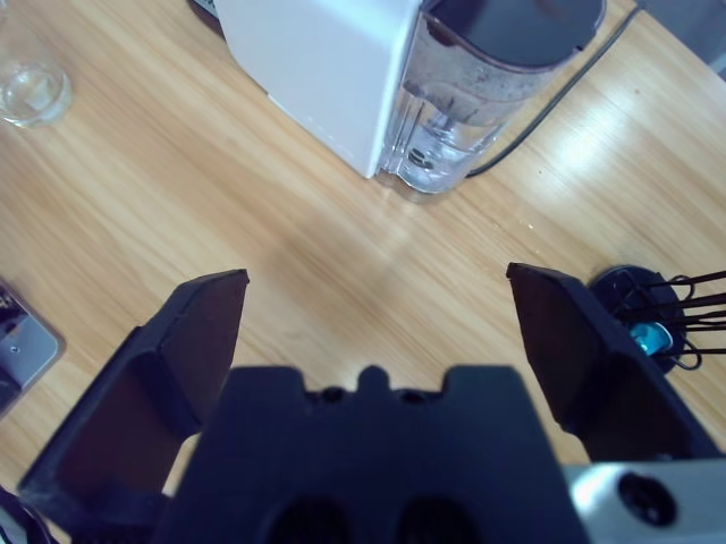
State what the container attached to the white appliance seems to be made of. It seems to be made of clear plastic.
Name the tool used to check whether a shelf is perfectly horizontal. A spirit level
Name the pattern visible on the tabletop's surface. Wood grain streaks
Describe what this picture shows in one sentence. A dark two-fingered gripper hangs open over a wooden tabletop with a white appliance with a clear container, a clear glass, and a black wire holder with a turquoise item around it.
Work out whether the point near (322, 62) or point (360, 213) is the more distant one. point (360, 213)
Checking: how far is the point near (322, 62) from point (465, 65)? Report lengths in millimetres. 107
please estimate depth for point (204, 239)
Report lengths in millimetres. 289
